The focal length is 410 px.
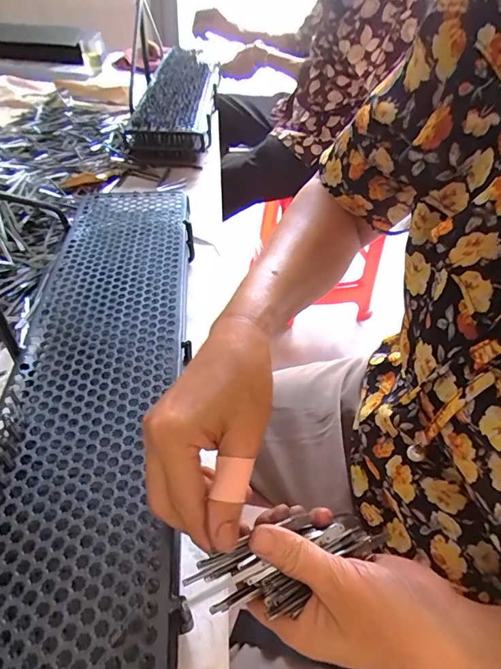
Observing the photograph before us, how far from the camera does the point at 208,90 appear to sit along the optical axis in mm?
975

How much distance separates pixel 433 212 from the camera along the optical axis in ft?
0.872

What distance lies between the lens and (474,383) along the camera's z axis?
0.762 feet

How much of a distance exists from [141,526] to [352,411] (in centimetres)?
25.1

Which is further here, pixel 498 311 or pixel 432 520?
pixel 432 520

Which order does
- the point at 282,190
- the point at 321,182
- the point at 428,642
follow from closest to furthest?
the point at 428,642 < the point at 321,182 < the point at 282,190

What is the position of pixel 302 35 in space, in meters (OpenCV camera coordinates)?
(0.149, -0.853, 1.186)

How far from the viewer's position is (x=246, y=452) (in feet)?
0.767

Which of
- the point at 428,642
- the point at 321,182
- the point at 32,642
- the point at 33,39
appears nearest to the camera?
the point at 428,642

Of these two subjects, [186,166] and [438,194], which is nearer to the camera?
[438,194]

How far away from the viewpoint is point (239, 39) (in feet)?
3.733

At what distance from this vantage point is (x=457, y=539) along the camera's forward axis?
0.966 ft

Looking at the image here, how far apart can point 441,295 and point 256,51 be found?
99.5cm

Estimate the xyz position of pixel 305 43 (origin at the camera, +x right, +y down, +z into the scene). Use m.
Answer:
(0.160, -0.841, 1.199)

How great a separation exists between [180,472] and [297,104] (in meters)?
1.105

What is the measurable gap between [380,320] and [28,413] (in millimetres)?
1244

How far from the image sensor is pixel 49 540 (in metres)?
0.261

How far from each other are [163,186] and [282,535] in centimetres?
66.8

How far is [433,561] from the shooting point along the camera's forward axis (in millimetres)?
307

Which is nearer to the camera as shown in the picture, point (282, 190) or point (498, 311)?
point (498, 311)

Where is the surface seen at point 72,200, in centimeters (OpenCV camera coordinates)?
(-28.6, -21.5, 66.6)

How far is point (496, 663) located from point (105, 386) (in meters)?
0.304

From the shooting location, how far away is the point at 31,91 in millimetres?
1083
